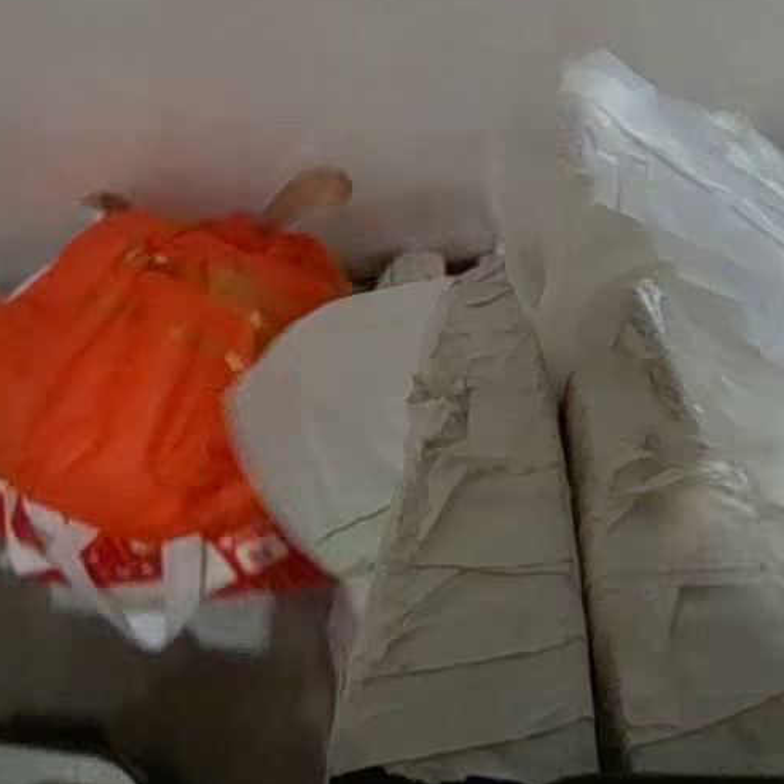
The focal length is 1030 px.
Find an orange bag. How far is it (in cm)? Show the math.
Position in the image: (90, 367)
Endpoints: (61, 511), (168, 222)
Size in the image = √((168 - 61)² + (511 - 222)²) = 308 px
Actual size ≈ 17.8 cm
Distance = focal length · actual size / size in the image = 1030 · 17.8 / 308 = 59.5 cm
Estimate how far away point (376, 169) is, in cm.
69.8
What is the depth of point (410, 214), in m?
0.77
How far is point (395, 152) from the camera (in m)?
0.68
